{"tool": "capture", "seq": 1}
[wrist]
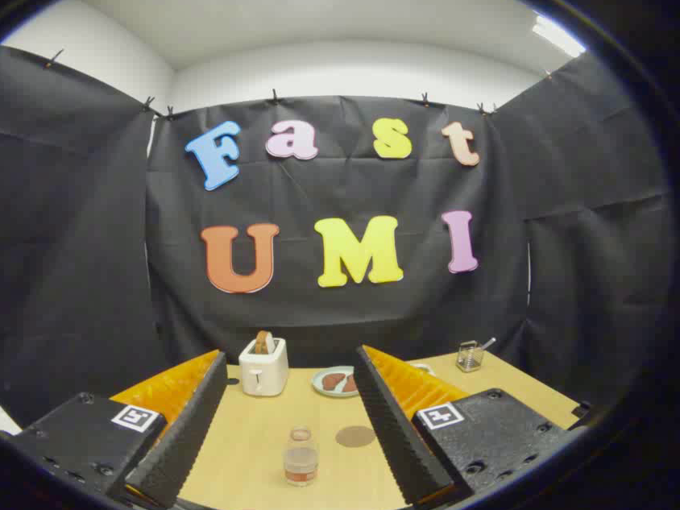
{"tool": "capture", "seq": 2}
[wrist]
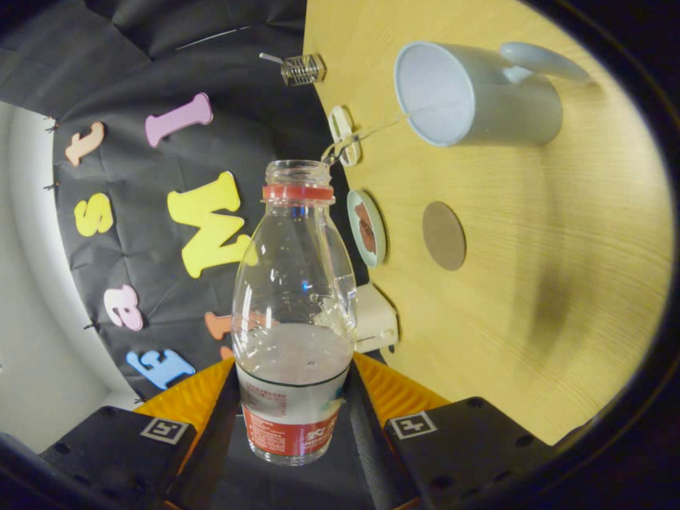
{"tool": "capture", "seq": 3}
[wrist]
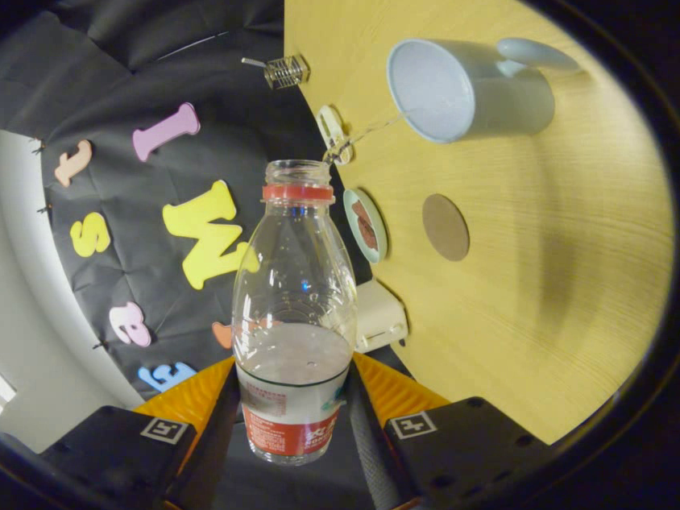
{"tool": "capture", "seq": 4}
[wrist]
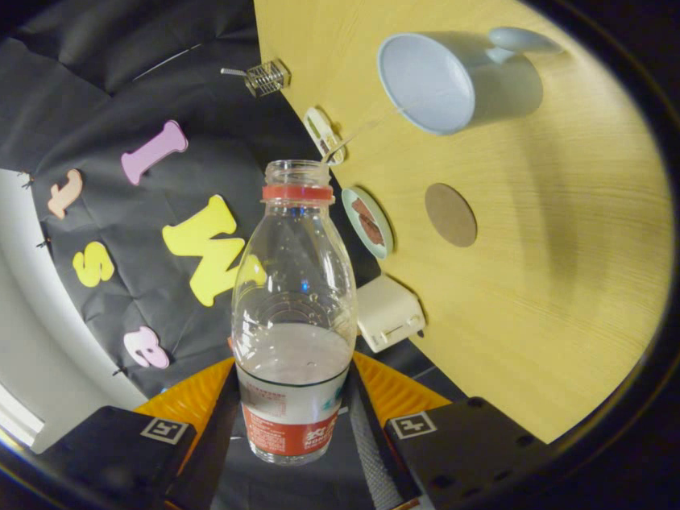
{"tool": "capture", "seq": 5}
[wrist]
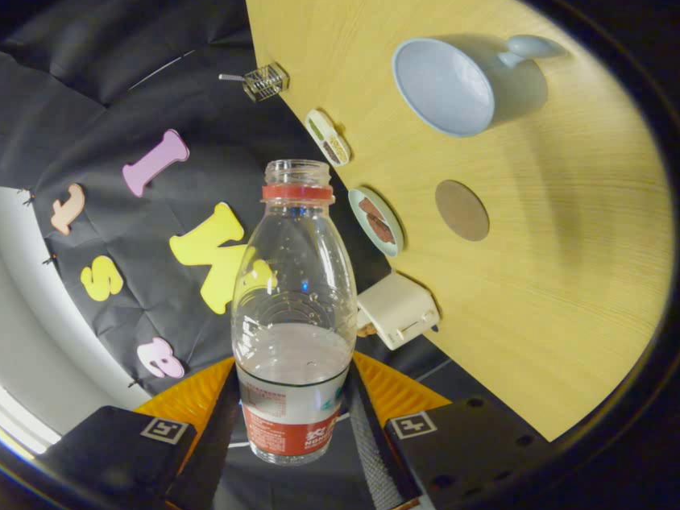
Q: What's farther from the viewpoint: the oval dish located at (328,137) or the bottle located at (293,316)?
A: The oval dish.
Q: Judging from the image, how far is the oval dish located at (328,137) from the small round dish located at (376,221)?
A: 24.3 cm.
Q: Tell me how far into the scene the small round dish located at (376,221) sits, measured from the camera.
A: 59.9 cm.
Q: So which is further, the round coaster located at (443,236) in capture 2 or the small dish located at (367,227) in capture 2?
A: The small dish.
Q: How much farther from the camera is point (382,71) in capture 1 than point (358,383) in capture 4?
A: 122.5 cm.
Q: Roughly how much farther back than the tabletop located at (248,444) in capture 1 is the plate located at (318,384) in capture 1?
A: 34.3 cm.
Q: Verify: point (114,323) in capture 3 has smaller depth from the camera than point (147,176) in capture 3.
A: No.
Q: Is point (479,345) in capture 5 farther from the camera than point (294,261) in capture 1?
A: No.
